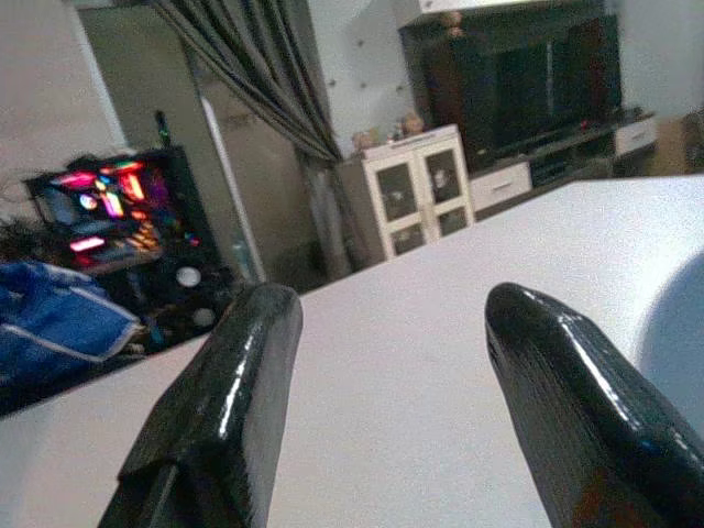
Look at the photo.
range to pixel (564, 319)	76 mm
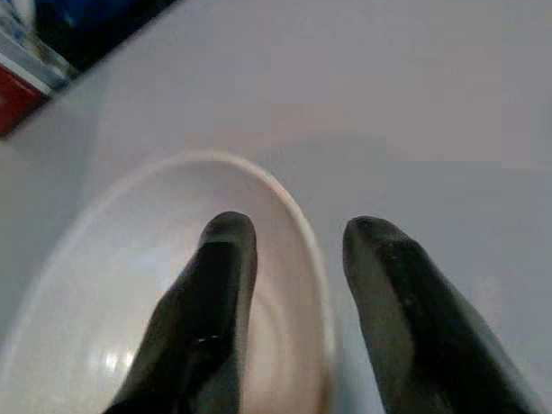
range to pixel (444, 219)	133 mm
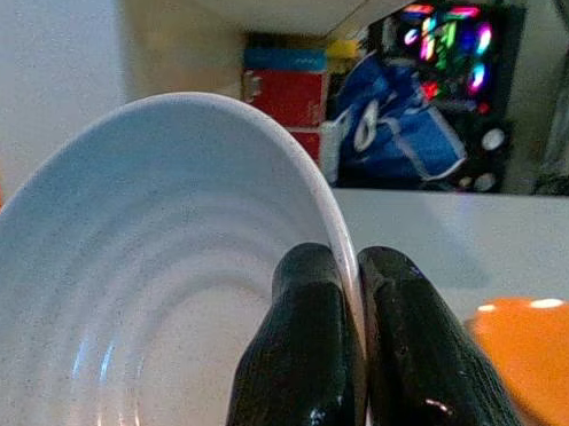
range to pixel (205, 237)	159 mm
